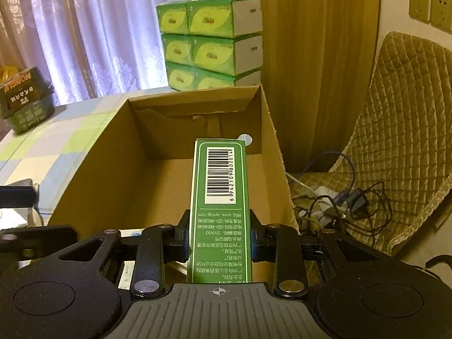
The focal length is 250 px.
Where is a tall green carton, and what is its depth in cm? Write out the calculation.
Location: (218, 211)
Endpoints: (190, 211), (249, 211)
Size in pixels = 249 − 190 = 59 px
Actual size ≈ 2.7 cm
Depth = focal length × actual size ÷ size in pixels = 250 × 2.7 ÷ 59 = 11.4 cm
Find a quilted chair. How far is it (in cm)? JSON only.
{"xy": [417, 132], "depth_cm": 44.4}
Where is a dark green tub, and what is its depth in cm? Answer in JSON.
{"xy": [25, 99], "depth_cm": 56.2}
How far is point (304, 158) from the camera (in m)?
0.91
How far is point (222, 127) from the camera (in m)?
0.39
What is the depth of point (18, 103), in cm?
55.1
